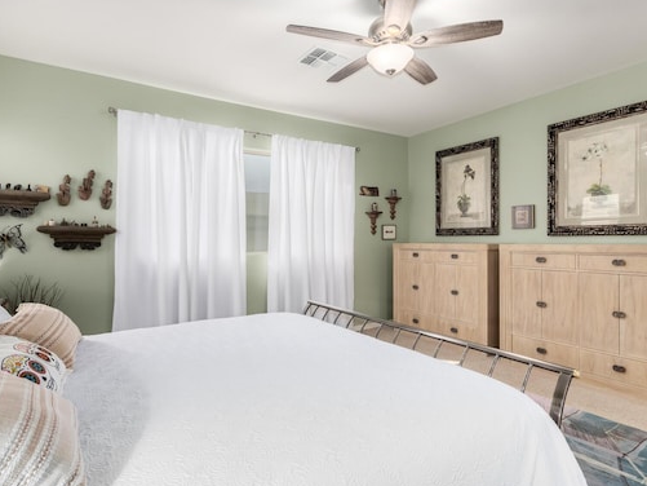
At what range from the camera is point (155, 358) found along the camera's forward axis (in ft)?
5.58

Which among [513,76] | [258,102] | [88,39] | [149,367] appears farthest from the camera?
[258,102]

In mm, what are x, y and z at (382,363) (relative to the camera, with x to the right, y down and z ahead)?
(256, 515, 1582)

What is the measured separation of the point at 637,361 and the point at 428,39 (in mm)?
2677

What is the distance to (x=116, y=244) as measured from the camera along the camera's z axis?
127 inches

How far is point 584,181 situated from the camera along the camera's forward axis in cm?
326

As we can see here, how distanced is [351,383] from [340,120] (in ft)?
11.8

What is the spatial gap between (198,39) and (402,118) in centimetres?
243

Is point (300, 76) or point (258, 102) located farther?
point (258, 102)

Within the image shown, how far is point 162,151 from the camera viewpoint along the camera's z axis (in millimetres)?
3390

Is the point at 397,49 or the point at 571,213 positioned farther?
the point at 571,213

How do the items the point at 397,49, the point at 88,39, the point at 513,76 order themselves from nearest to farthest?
1. the point at 397,49
2. the point at 88,39
3. the point at 513,76

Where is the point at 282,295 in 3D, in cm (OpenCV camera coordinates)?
(-44, 56, 404)

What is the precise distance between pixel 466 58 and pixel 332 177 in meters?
1.89

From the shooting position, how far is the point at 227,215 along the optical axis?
12.1 feet

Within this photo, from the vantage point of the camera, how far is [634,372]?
2.62m

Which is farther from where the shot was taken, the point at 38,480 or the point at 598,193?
the point at 598,193

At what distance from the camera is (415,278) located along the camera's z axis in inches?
171

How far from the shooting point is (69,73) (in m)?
3.11

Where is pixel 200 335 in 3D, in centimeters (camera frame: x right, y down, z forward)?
(-67, 51, 209)

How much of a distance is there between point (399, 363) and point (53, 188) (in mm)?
3039

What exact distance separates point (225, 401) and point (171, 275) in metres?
2.43

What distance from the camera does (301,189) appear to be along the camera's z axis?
161 inches
